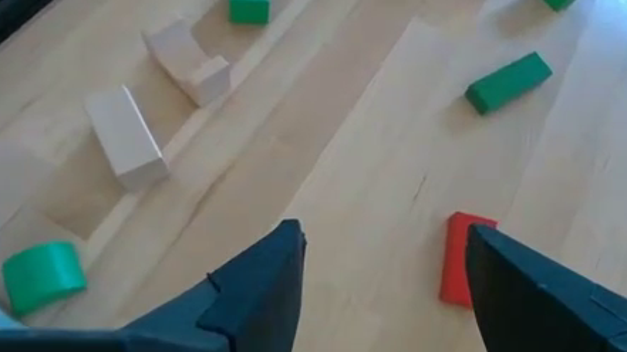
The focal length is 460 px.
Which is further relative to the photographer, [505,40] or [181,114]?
[505,40]

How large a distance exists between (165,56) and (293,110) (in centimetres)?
10.0

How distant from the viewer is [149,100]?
13.47 inches

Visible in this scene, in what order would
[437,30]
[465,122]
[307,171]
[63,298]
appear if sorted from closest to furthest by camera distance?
1. [63,298]
2. [307,171]
3. [465,122]
4. [437,30]

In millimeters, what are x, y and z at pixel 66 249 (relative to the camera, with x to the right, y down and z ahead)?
(-148, 44, 286)

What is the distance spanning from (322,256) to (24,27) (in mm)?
281

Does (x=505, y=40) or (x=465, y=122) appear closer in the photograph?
(x=465, y=122)

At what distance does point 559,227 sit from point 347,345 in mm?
182

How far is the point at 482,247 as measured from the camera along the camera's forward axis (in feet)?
0.303

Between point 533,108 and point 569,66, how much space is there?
0.066 m

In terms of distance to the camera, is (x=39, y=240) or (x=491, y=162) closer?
(x=39, y=240)

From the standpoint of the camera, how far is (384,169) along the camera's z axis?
0.339m

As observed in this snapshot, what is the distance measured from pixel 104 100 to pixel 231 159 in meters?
0.090

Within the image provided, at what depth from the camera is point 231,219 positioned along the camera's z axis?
0.314 m

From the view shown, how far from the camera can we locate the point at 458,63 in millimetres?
385

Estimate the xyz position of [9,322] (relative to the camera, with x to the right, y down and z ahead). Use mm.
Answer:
(-156, 76, 247)

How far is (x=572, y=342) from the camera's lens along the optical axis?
0.204ft

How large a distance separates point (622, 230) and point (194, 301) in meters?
0.372

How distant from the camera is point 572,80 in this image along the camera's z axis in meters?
0.390

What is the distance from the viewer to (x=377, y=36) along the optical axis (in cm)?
38.7

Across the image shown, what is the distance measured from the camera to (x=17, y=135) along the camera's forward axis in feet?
1.057

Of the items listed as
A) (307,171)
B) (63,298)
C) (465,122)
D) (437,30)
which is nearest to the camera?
(63,298)

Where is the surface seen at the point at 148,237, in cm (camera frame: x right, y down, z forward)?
(-10.5, 4.0, 30.4)
